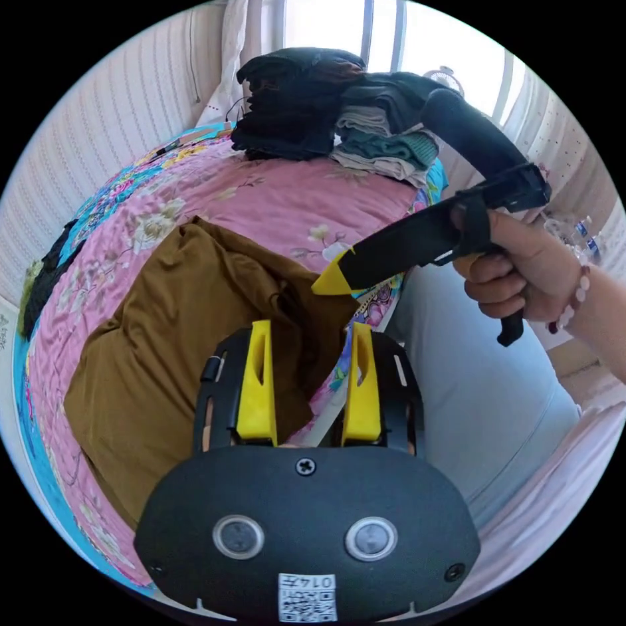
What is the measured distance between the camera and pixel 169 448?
147mm

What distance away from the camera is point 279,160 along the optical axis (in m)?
0.452

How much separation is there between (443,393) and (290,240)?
1.021ft

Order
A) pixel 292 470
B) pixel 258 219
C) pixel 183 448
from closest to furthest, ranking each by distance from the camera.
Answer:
pixel 292 470 < pixel 183 448 < pixel 258 219

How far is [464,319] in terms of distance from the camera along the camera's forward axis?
203 millimetres

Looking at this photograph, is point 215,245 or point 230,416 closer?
point 230,416

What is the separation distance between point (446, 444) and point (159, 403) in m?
0.356

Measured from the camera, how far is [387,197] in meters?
0.370

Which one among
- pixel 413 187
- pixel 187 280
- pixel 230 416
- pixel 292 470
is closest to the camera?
pixel 292 470

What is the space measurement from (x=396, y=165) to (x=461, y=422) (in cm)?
56.7

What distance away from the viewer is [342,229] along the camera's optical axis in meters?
0.302

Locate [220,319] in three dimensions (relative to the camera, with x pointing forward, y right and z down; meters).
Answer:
(0.213, -0.112, 0.008)

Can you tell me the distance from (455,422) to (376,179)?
0.542 metres

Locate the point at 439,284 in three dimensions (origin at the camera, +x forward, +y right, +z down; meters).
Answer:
(0.258, 0.203, -0.047)

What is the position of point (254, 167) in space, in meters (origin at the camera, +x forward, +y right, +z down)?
(0.431, -0.169, -0.419)

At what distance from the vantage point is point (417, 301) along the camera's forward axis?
0.291 meters

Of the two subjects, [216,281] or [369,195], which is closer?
[216,281]

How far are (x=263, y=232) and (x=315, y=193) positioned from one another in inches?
6.41

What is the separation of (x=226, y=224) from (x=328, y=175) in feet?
0.935

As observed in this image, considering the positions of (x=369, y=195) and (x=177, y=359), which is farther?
(x=369, y=195)

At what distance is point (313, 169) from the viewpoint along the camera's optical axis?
414mm

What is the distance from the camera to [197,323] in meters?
0.206

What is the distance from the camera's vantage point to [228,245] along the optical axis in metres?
0.251
